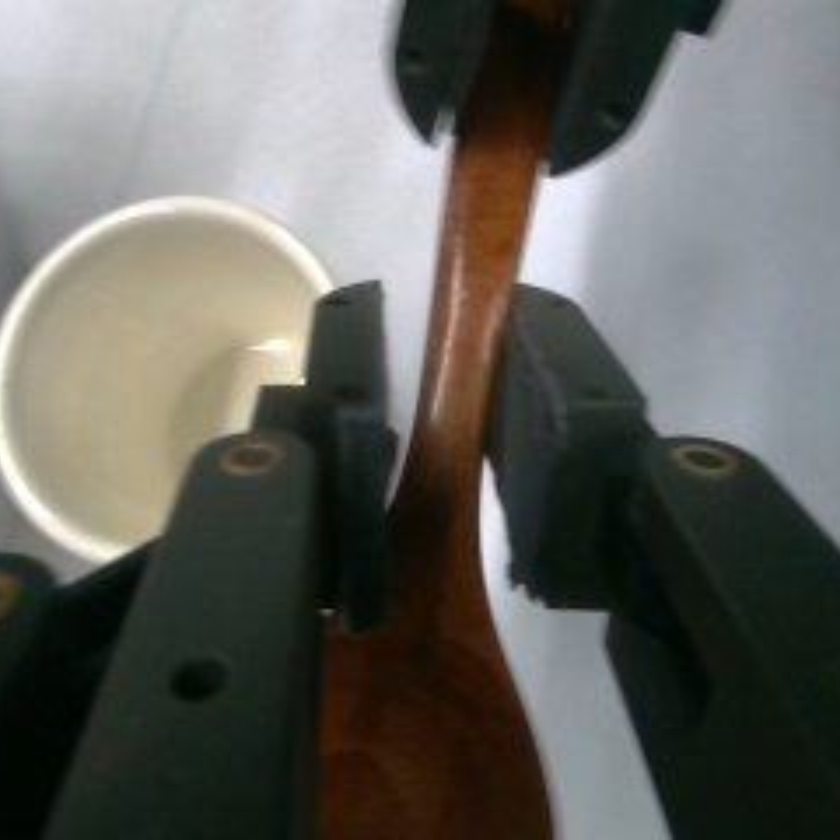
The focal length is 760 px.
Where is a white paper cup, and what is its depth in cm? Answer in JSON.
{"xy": [159, 313], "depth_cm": 15.7}
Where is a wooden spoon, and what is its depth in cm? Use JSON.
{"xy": [432, 775], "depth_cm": 9.3}
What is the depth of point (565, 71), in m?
0.098
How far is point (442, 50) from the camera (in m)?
0.093
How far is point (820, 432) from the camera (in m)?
0.175
